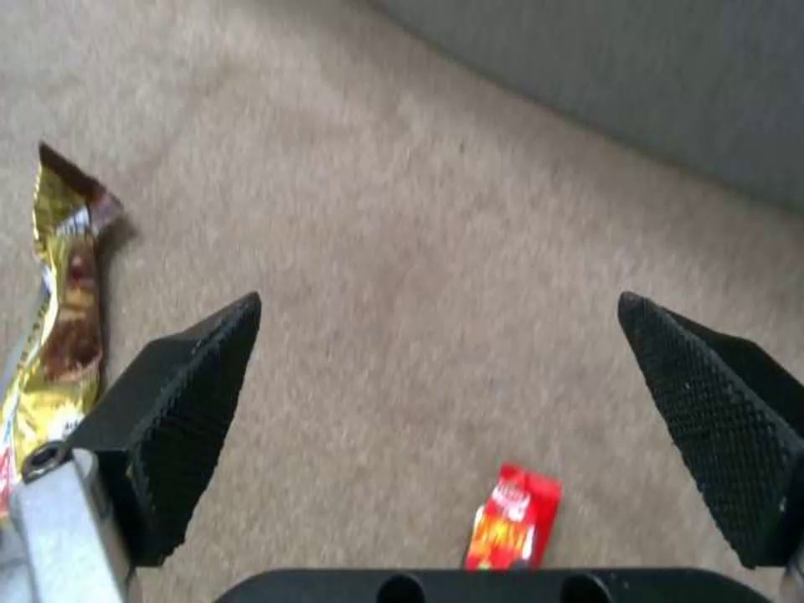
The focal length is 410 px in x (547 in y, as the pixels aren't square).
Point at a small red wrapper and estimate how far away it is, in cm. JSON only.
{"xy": [512, 519], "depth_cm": 22.9}
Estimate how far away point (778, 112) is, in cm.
28.4
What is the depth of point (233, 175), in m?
0.321
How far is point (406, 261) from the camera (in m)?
0.292
